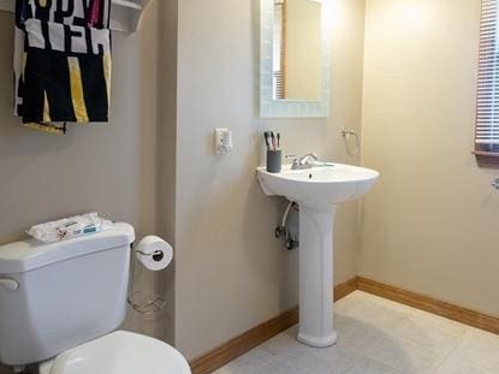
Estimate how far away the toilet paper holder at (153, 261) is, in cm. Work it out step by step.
Edges: (155, 235), (146, 315)
True size ≈ 31.3 cm
Apparent size = sqrt((155 - 146)^2 + (315 - 235)^2) = 81 px
Focal length ≈ 440 px
Depth = focal length * true size / apparent size = 440 * 31.3 / 81 = 170.0 cm
